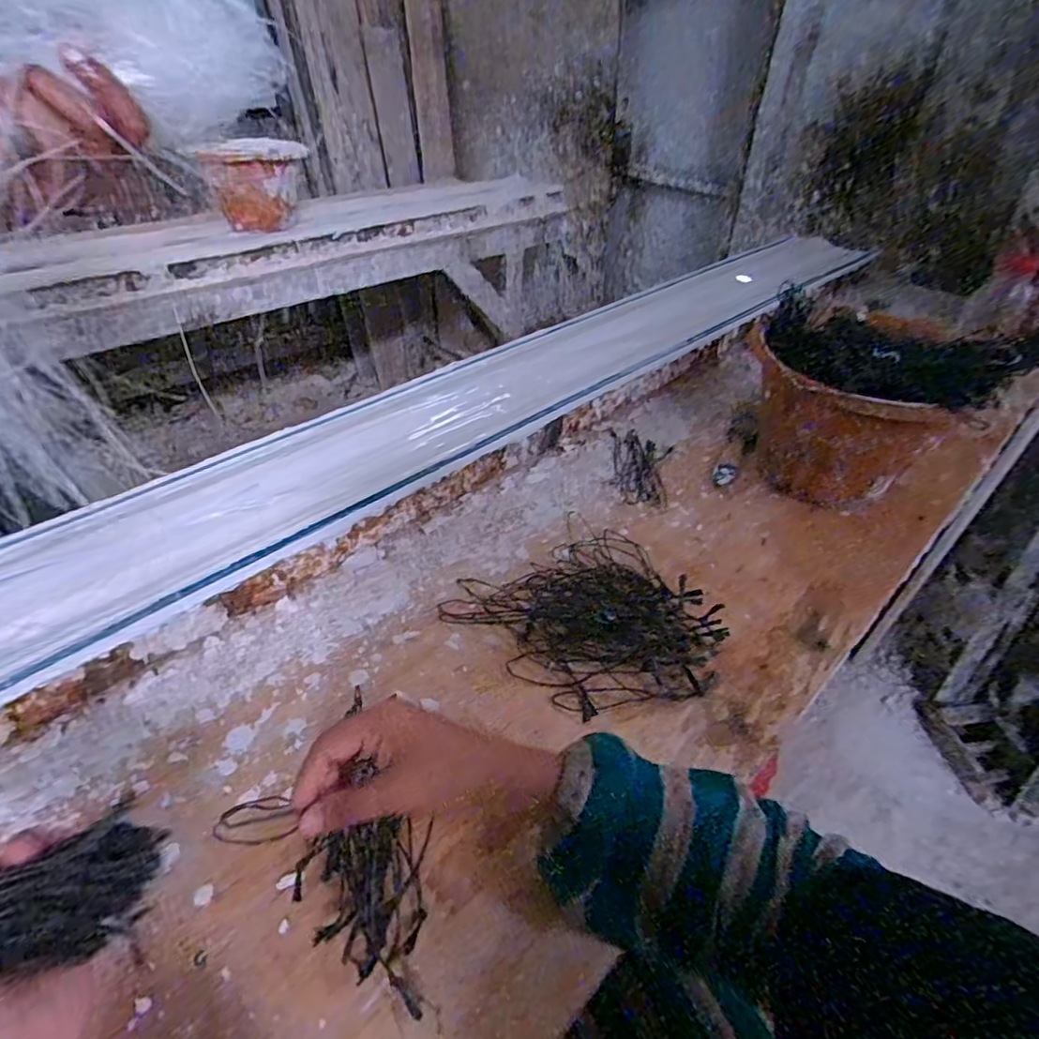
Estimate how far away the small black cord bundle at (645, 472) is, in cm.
73.8
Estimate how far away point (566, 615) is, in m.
0.522
